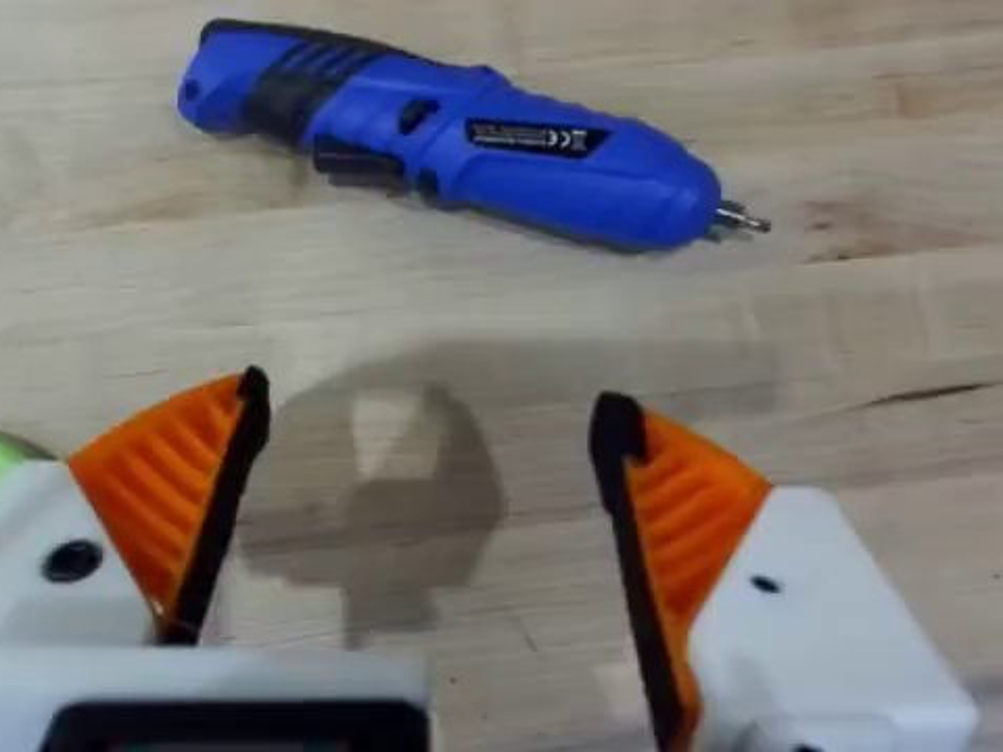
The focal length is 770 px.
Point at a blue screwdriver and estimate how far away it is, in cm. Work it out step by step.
Location: (454, 143)
Edge pixels: (187, 71), (728, 201)
Span in pixels = sqrt((728 - 187)^2 + (201 - 71)^2) = 556 px
Physical span ≈ 20.4 cm
Distance from the camera = focal length * physical span / span in pixels = 770 * 20.4 / 556 = 28.3 cm
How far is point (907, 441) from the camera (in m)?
0.304
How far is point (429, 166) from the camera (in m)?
0.279
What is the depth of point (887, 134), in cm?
31.8
